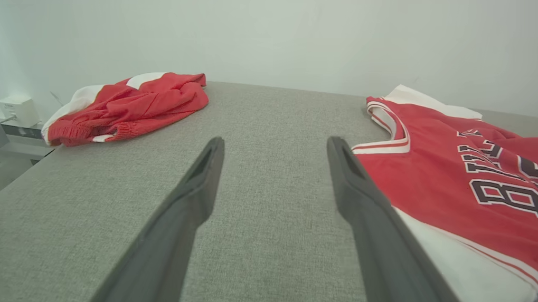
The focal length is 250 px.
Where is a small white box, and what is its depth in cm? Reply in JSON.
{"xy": [18, 107], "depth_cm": 73.1}
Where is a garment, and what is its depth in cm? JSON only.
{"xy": [112, 112], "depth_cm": 30.4}
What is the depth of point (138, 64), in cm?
67.6
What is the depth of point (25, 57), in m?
0.70
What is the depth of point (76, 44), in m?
0.67
